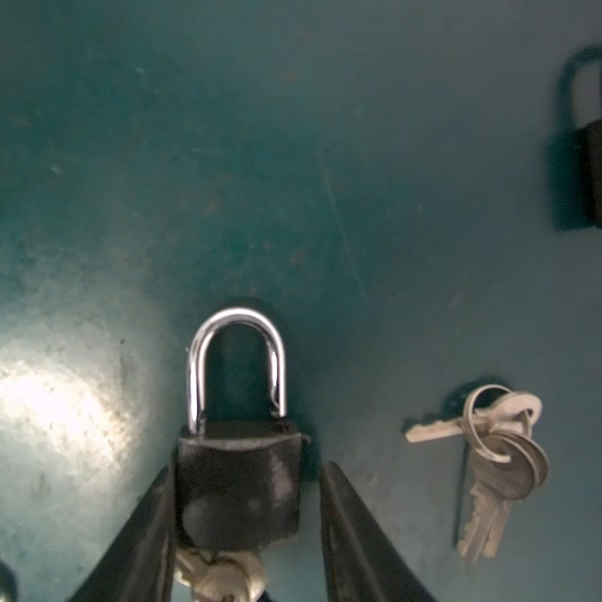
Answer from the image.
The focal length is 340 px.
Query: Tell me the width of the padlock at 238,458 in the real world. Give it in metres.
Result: Approximately 0.030 metres.
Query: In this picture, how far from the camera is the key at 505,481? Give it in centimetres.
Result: 9.9 centimetres, roughly.
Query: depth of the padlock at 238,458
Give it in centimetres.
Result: Around 8.3 centimetres.
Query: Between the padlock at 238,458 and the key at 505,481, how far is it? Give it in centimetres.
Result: About 8.0 centimetres.
